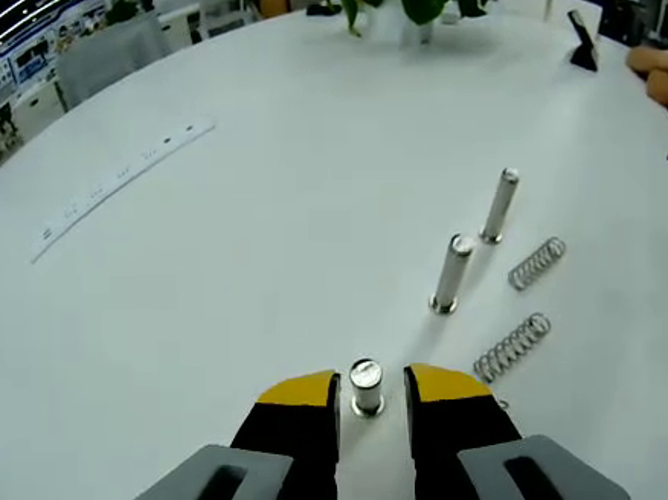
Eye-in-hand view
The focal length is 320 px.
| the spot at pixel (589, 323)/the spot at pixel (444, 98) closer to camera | The spot at pixel (589, 323). |
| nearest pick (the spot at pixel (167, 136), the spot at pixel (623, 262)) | The spot at pixel (623, 262). |
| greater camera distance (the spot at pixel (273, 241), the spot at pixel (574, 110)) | The spot at pixel (574, 110). |
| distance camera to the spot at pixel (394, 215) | 243 mm. |
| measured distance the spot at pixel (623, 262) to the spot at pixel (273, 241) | 282 mm. |
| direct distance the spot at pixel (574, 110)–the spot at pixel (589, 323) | 360 mm. |
